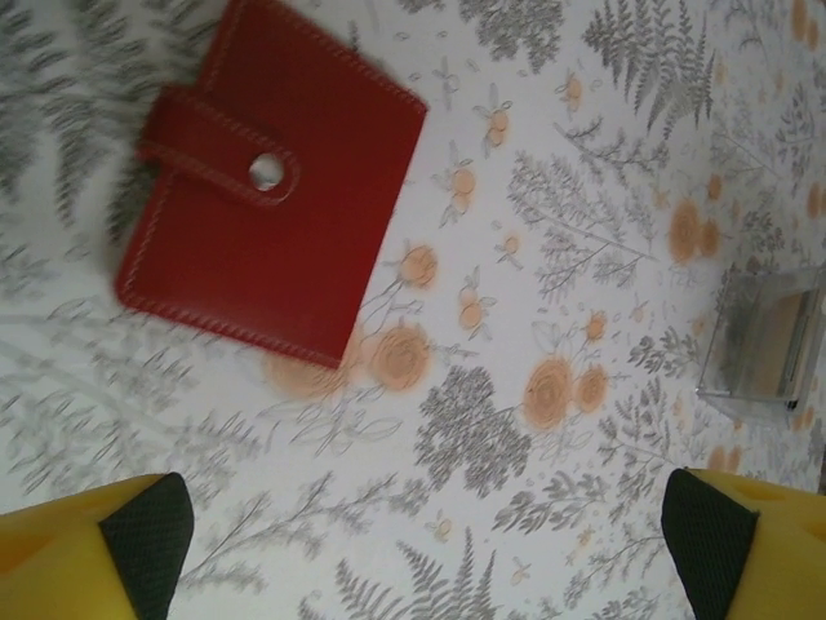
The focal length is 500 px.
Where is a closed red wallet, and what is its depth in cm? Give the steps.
Location: (272, 181)
Edges: (212, 330), (318, 27)
Apparent span = √((318 − 212)² + (330 − 27)²) = 321 px
Physical span ≈ 10.2 cm
Distance from the camera = focal length × physical span ÷ apparent span = 500 × 10.2 ÷ 321 = 15.9 cm
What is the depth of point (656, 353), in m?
0.350
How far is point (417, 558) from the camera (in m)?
0.233
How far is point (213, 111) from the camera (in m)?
0.141
